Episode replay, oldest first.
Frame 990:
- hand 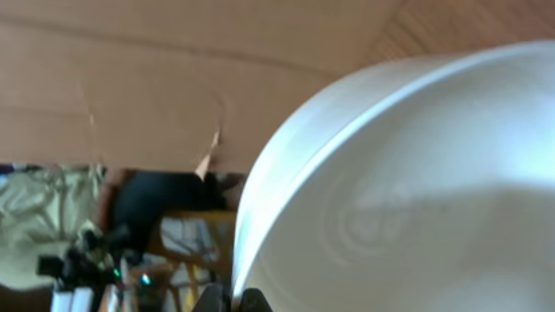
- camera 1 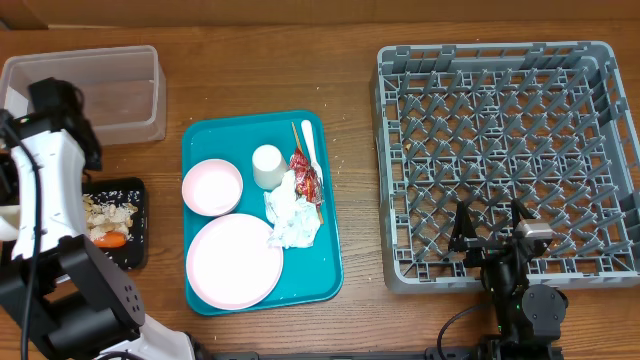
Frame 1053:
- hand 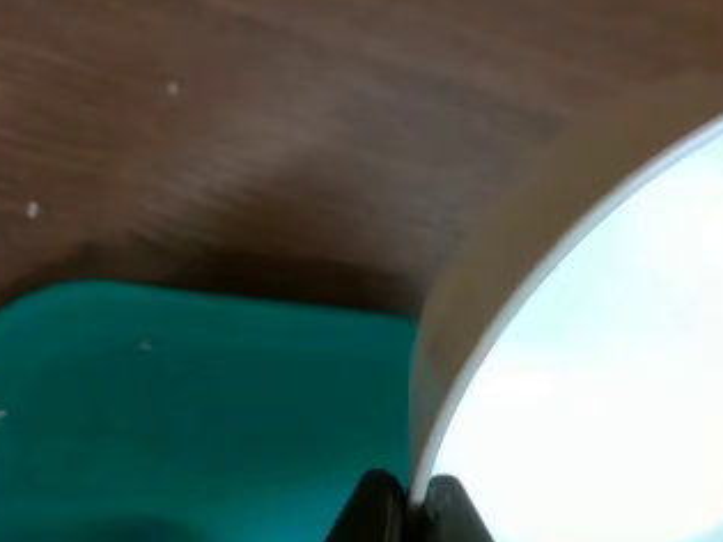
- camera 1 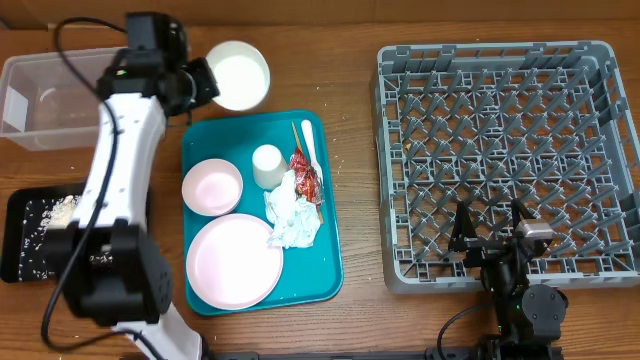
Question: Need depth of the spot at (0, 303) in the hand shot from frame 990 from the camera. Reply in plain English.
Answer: 261.0 cm.

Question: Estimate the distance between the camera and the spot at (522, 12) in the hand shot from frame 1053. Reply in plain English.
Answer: Depth: 27.9 cm.

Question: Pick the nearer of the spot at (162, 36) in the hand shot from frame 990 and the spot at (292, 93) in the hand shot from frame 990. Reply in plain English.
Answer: It's the spot at (162, 36) in the hand shot from frame 990.

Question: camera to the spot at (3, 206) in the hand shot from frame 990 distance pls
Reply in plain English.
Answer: I'd estimate 140.7 cm.

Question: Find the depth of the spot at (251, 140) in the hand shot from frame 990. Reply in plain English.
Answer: Around 44.5 cm.

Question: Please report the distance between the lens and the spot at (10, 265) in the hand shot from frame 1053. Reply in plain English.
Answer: Close to 23.8 cm.

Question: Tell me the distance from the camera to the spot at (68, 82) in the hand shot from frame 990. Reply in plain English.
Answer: The camera is 32.2 cm from the spot at (68, 82) in the hand shot from frame 990.

